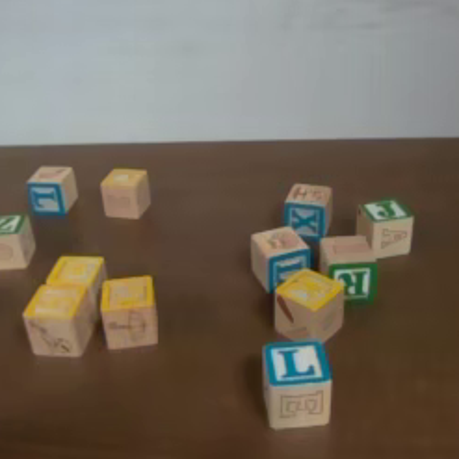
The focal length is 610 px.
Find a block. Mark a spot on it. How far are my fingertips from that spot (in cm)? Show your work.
Where the fingertips would meet: at (210, 431), depth ≈ 9.5 cm
Block: at (298, 378), depth ≈ 29.4 cm
Forward = object depth - fingertip depth = 29.4 - 9.5 = 19.9 cm
Right of the fingertips ≈ 4.2 cm
Down from the fingertips ≈ 4.7 cm
Straight-line distance = √(forward² + right² + down²) = √(19.9² + 4.2² + 4.7²) = 20.9 cm
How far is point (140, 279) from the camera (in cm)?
37.4
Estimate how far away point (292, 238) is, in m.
0.41
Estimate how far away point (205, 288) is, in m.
0.41
